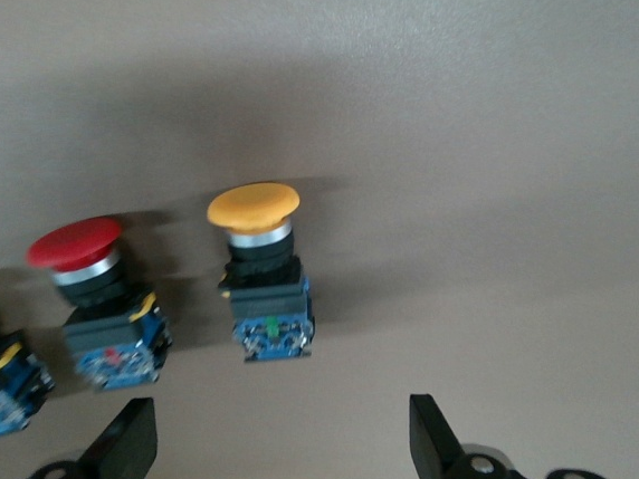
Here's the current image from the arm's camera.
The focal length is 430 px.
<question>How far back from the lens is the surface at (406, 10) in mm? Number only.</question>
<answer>177</answer>
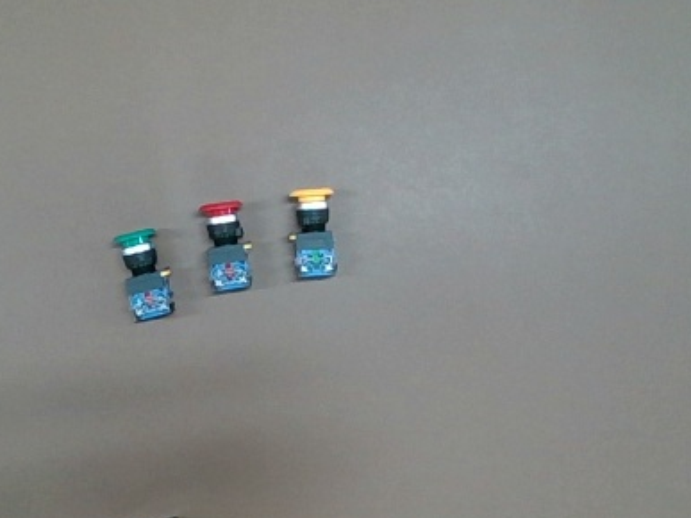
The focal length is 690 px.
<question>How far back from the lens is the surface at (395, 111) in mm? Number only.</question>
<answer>639</answer>
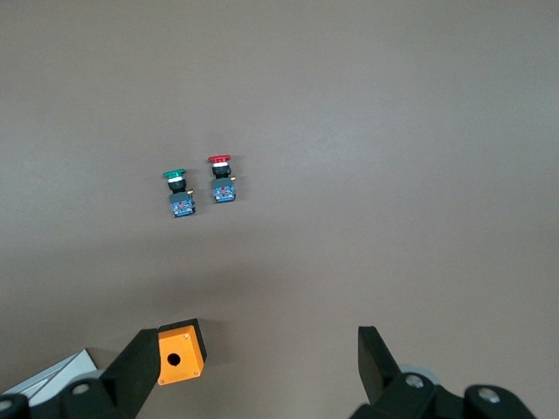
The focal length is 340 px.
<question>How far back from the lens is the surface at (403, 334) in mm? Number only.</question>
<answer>630</answer>
